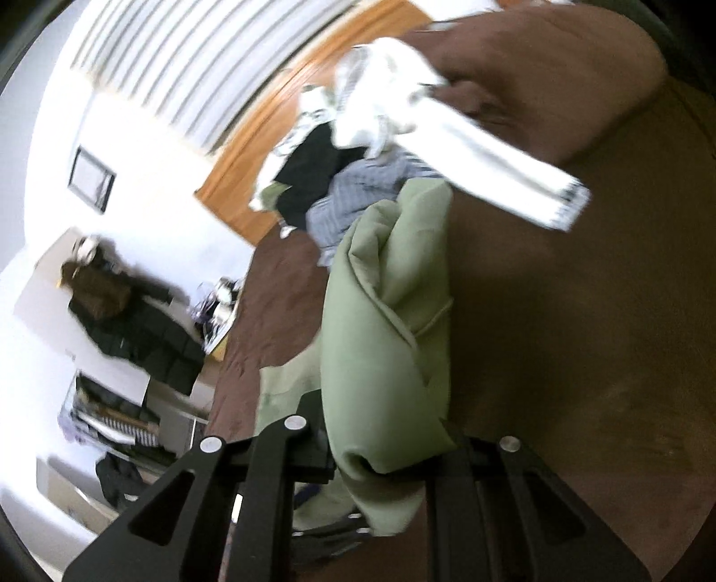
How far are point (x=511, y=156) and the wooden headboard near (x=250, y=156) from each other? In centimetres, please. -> 120.9
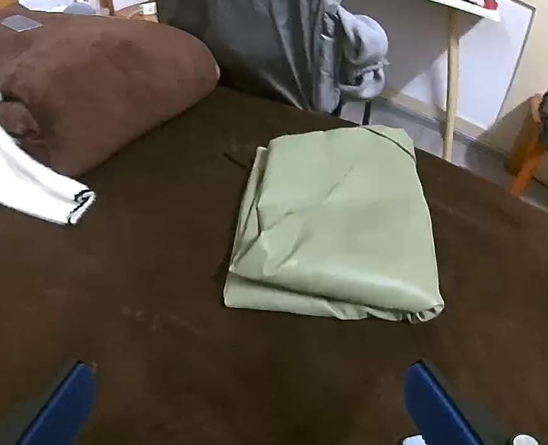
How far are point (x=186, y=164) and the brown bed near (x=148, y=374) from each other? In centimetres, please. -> 38.5
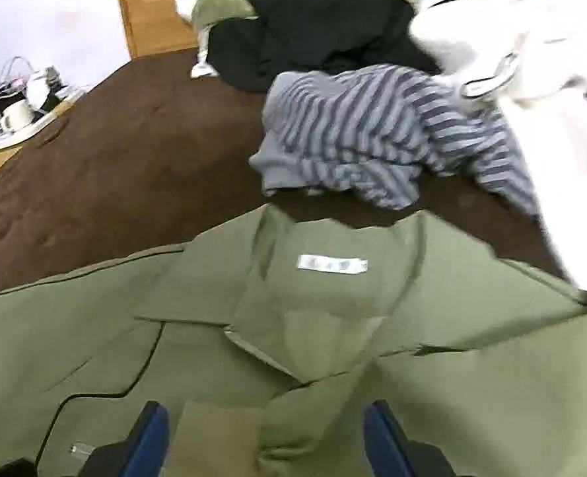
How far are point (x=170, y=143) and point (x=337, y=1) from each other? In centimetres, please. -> 50.0
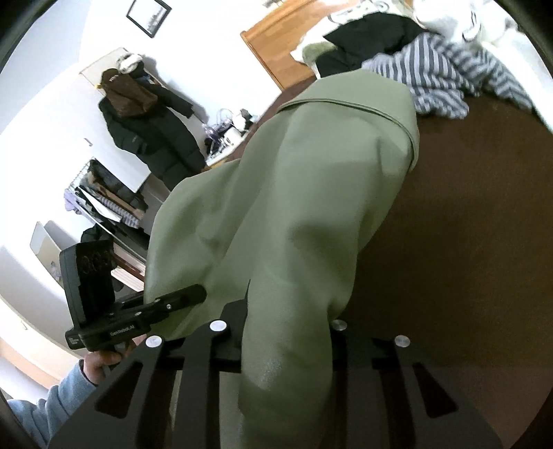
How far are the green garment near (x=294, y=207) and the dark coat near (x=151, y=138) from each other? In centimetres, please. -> 151.3
